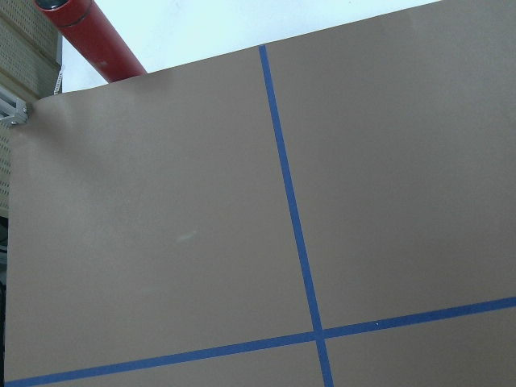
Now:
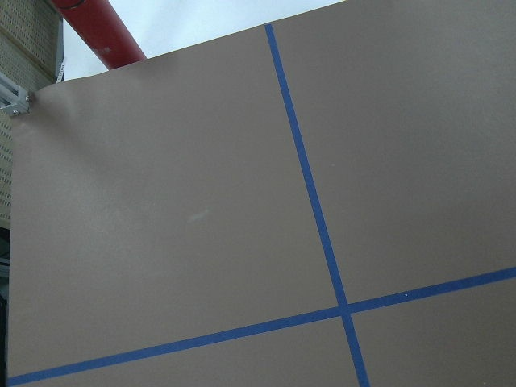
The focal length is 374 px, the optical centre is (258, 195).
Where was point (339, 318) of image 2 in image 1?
[314, 342]
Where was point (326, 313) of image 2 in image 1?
[302, 337]
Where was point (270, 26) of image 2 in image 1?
[264, 47]
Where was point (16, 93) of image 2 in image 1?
[14, 105]
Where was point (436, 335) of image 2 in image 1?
[403, 364]
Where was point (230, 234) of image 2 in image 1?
[216, 255]
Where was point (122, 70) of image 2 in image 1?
[118, 85]
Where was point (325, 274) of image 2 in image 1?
[303, 300]
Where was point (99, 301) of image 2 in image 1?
[91, 314]
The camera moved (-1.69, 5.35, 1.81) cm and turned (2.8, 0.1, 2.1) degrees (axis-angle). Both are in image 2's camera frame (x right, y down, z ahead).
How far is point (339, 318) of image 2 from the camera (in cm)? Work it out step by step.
Match in image 1: (314, 342)
Lens distortion: small
With the camera's turn undone = (314, 342) rotated by (-2.8, -0.1, -2.1) degrees = (320, 361)
Parallax in y = 361 - 318 = 43 px
Pixels from centre = 361 - 195 = 166 px
Depth = (focal length * move down - pixels from centre * move ahead) / parallax = (374 * 5.35 - 166 * 1.81) / 43 = (2000.9 - 300.46) / 43 = 1700.44 / 43 = 39.5 cm
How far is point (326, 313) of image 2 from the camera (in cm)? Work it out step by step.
Match in image 1: (302, 337)
Lens distortion: small
With the camera's turn undone = (302, 337) rotated by (-2.8, -0.1, -2.1) degrees = (308, 357)
Parallax in y = 357 - 313 = 44 px
Pixels from centre = 357 - 195 = 162 px
Depth = (focal length * move down - pixels from centre * move ahead) / parallax = (374 * 5.35 - 162 * 1.81) / 44 = (2000.9 - 293.22) / 44 = 1707.68 / 44 = 38.8 cm
